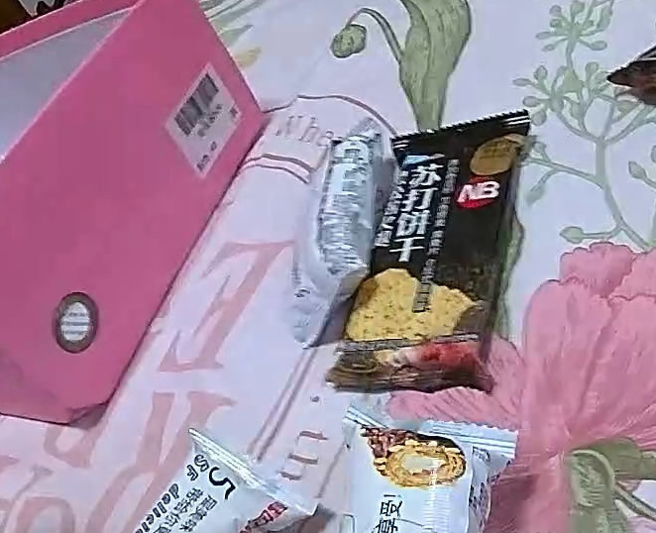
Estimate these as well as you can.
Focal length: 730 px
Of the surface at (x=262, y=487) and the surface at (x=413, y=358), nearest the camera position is the surface at (x=262, y=487).
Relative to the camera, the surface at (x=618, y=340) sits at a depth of 229 millimeters.
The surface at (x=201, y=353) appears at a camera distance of 308 millimeters.
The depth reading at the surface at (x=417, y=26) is 423 millimeters.
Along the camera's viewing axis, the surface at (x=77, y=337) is 305 millimeters out.
